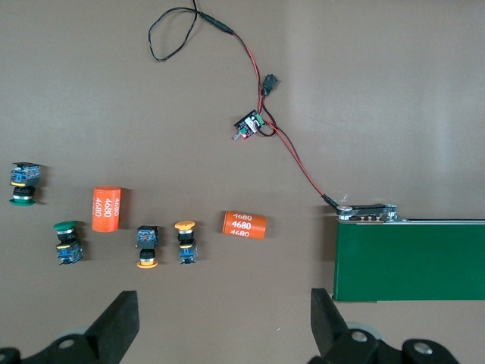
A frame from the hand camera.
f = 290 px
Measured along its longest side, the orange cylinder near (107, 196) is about three inches.
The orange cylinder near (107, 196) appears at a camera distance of twenty-one inches.
